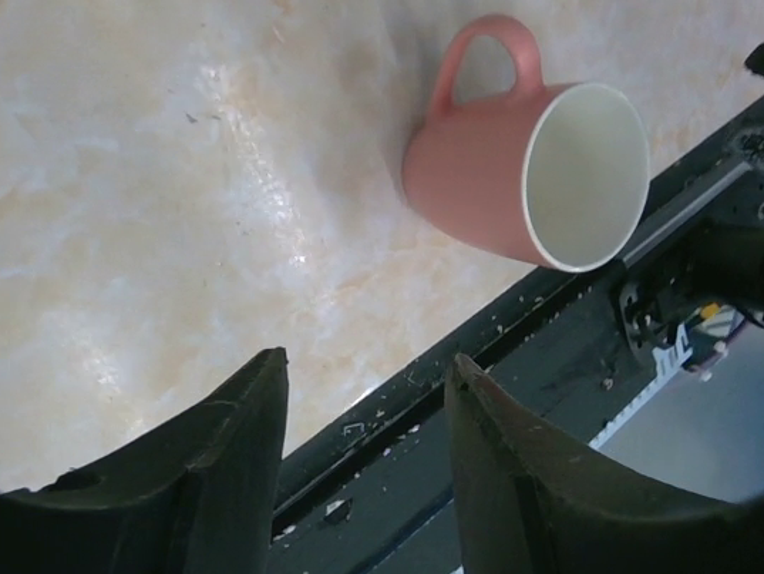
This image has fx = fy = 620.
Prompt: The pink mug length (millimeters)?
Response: 113mm.

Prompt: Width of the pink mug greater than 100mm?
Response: No.

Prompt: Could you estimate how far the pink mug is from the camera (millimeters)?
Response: 266mm.

